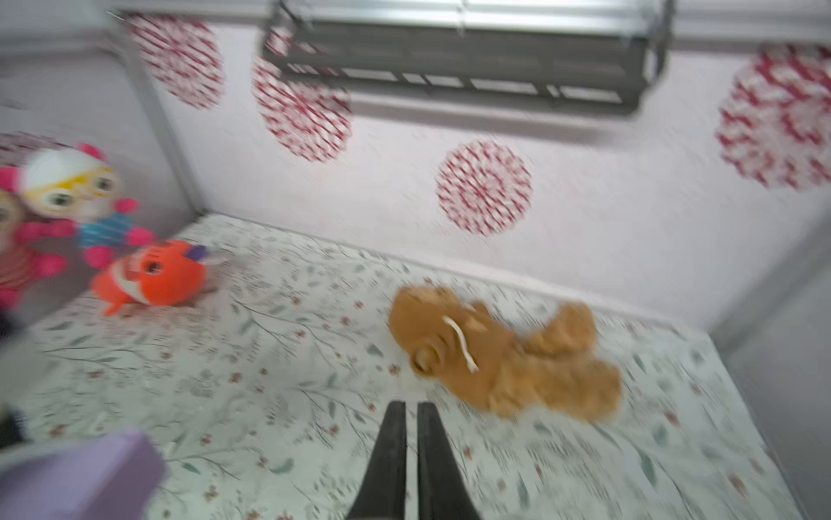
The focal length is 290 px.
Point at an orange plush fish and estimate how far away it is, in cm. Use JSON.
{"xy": [157, 277], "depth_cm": 47.2}
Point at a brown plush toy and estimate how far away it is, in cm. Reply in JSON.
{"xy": [506, 372], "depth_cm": 35.3}
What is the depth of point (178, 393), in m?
0.412
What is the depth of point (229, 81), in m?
0.572
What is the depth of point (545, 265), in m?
0.573
